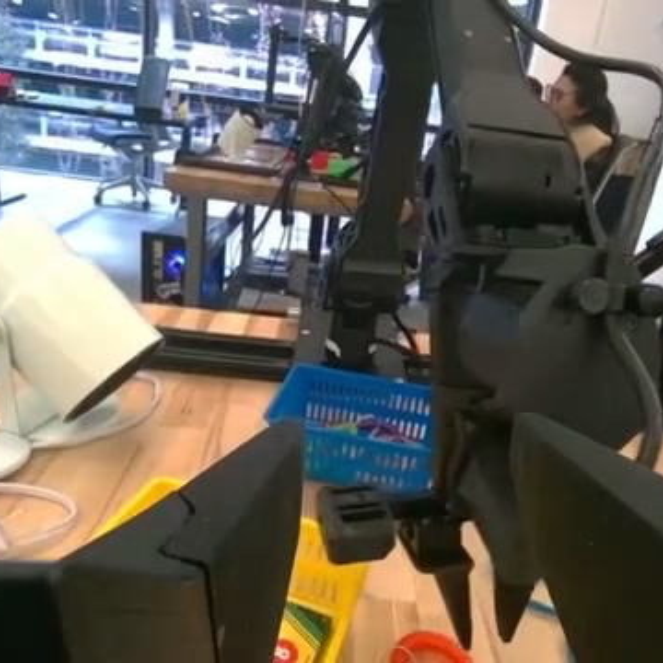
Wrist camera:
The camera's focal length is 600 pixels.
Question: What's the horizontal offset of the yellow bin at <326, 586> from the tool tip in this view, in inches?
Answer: left: 1.3

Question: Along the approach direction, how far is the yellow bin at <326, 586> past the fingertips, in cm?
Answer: 19.9

